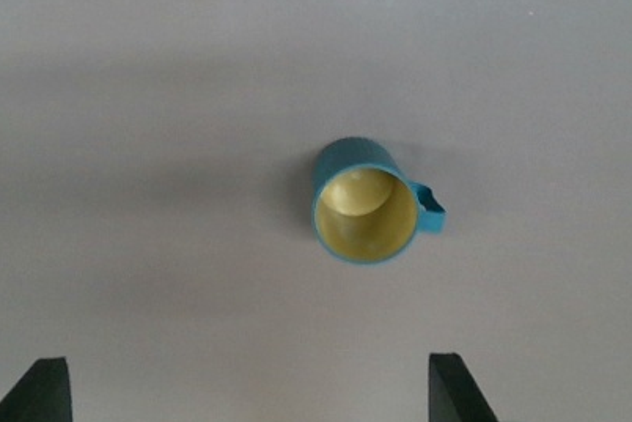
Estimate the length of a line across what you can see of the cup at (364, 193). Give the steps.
Actual size ≈ 11.0 cm
Edges: (336, 142), (397, 253)
Size in pixels = √((397 − 336)² + (253 − 142)²) = 127 px
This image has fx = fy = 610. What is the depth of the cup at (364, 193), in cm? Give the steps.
Depth = focal length × actual size / size in pixels = 610 × 11.0 / 127 = 52.8 cm
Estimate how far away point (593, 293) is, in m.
0.575
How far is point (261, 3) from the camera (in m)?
0.516
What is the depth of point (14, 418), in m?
0.120
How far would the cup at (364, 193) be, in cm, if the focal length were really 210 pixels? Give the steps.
Depth = focal length × actual size / size in pixels = 210 × 11.0 / 127 = 18.2 cm
